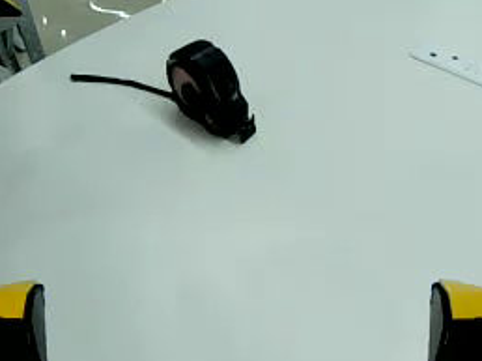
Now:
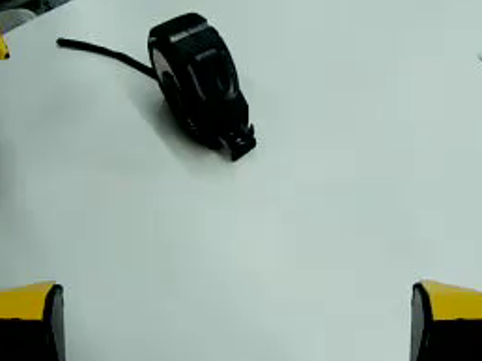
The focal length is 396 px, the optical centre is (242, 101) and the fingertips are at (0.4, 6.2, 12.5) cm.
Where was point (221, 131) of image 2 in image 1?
[232, 123]
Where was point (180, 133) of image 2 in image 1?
[199, 130]
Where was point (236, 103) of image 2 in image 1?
[239, 102]
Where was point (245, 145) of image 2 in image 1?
[248, 130]
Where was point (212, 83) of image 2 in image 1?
[224, 87]
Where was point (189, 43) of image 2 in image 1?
[205, 60]
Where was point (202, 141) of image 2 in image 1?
[218, 133]
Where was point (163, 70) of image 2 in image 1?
[184, 83]
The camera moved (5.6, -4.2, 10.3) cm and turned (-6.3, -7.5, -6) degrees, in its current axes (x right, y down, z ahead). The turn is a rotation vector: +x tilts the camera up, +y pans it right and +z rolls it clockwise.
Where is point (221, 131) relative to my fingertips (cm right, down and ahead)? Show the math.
Same point in image 1: (232, 123)
Lens distortion: small
Corrected for the turn = (232, 123) rotated by (6.3, 7.5, 6) degrees = (284, 81)
Disparity in x = 284 - 221 = 63 px
Pixels from centre = 284 - 242 = 42 px
Depth = (focal length * move right - pixels from centre * move ahead) / disparity = (396 * 5.6 - 42 * 10.3) / 63 = (2217.6 - 432.6) / 63 = 1785 / 63 = 28.3 cm
Right of the camera = (x - centre x) * depth / focal length = (221 - 242) * 28.3 / 396 = -1.5 cm
Down from the camera = (y - centre y) * depth / focal length = (131 - 101) * 28.3 / 396 = 2.1 cm
From the fingertips = (right, down, depth) - fingertips = (-1.5, 2.1, 28.3) - (0.4, 6.2, 12.5) = (-1.9, -4.1, 15.8) cm
Between the fingers? no
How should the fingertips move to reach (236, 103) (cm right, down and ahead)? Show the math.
Same point in image 1: (239, 102)
Lens distortion: small
Corrected for the turn = (239, 102) rotated by (6.3, 7.5, 6) degrees = (293, 61)
Disparity in x = 293 - 236 = 57 px
Pixels from centre = 293 - 242 = 51 px
Depth = (focal length * move right - pixels from centre * move ahead) / disparity = (396 * 5.6 - 51 * 10.3) / 57 = (2217.6 - 525.3) / 57 = 1692.3 / 57 = 29.7 cm
Right of the camera = (x - centre x) * depth / focal length = (236 - 242) * 29.7 / 396 = -0.4 cm
Down from the camera = (y - centre y) * depth / focal length = (103 - 101) * 29.7 / 396 = 0.1 cm
From the fingertips = (right, down, depth) - fingertips = (-0.4, 0.1, 29.7) - (0.4, 6.2, 12.5) = (-0.8, -6.1, 17.2) cm
Between the fingers? no
